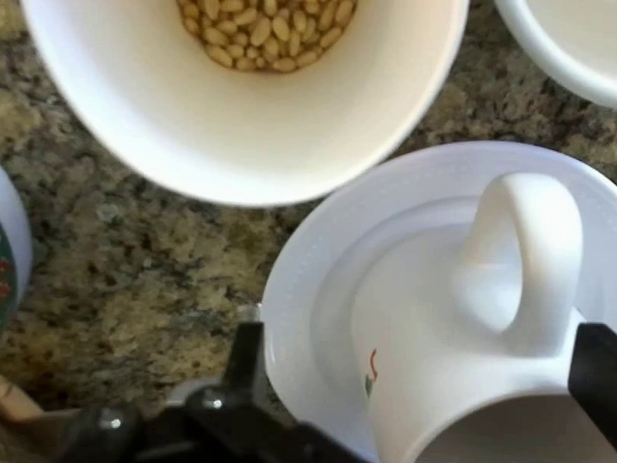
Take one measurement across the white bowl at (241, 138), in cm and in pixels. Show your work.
Actual span ≈ 7.5 cm
Edges: (70, 103), (430, 103)
Span in the image = 430 - 70 = 360 px
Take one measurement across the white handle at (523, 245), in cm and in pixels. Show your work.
Actual span ≈ 5.2 cm
Edges: (505, 338), (538, 174)
Span in the image = √((538 - 505)² + (338 - 174)²) = 167 px
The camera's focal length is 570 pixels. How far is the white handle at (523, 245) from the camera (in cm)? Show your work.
Depth = focal length × actual span / span in the image = 570 × 5.2 / 167 = 17.7 cm
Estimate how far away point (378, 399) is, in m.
0.207
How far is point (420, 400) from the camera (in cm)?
18.3
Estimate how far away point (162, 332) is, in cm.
27.8
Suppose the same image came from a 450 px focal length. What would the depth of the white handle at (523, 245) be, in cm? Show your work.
Depth = focal length × actual span / span in the image = 450 × 5.2 / 167 = 14.0 cm
